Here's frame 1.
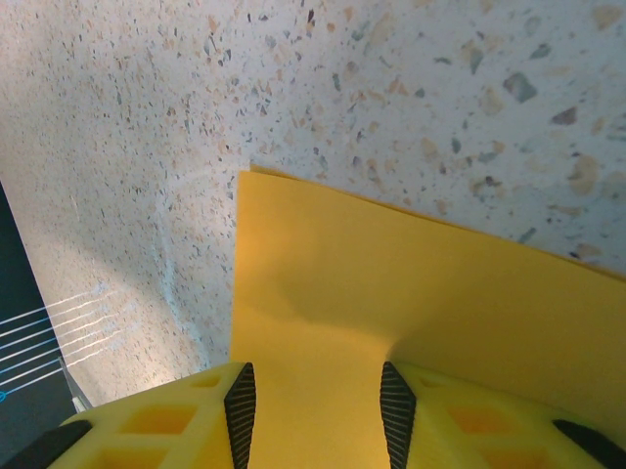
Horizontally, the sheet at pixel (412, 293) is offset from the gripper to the right.
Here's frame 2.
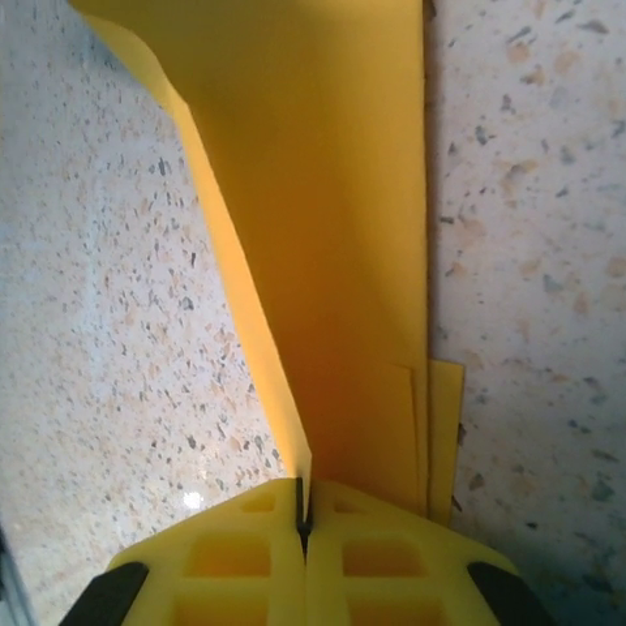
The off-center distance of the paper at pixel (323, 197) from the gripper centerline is 0.3 cm to the right.
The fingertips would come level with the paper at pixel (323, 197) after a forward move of 2.1 cm.
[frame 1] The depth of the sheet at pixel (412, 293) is 8.0 cm.
